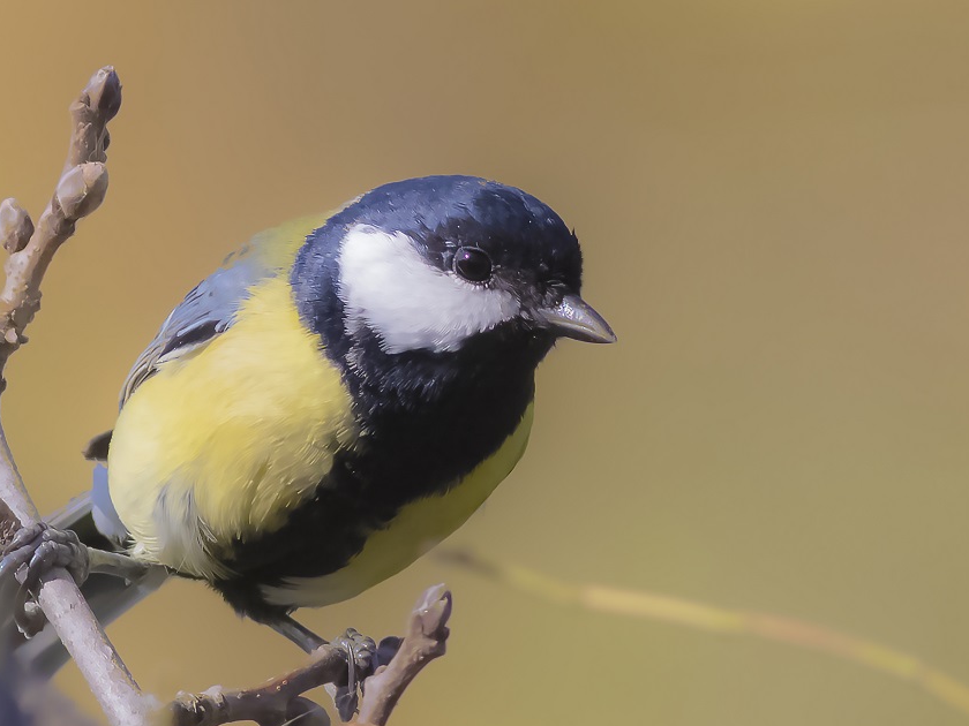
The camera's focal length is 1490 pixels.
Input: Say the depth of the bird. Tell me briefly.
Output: The depth is 6.6in.
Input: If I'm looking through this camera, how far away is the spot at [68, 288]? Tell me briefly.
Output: It's about 9.7in away.
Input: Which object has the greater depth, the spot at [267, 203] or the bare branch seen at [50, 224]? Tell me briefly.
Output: The spot at [267, 203] sits farther back.
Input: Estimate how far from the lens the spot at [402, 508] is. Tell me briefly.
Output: That's 6.9in.
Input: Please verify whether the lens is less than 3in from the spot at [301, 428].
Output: Nope
